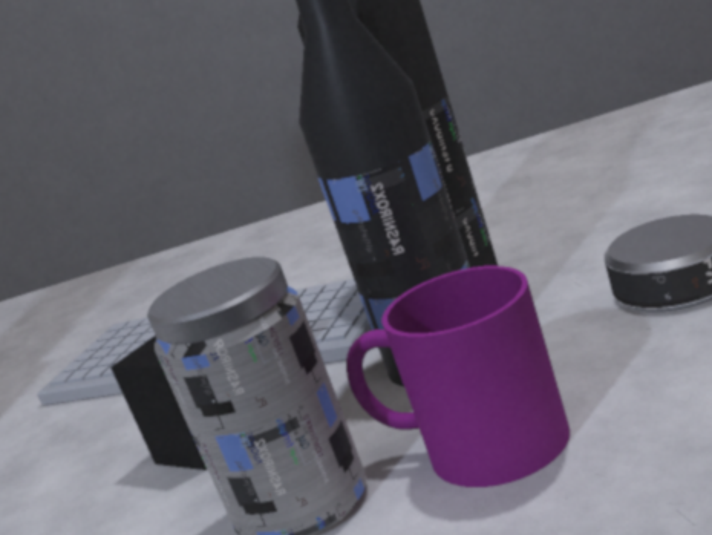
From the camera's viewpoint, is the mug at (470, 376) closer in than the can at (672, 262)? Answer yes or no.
yes
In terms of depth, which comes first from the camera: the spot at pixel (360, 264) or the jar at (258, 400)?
the jar at (258, 400)
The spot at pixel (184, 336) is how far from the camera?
about 502mm
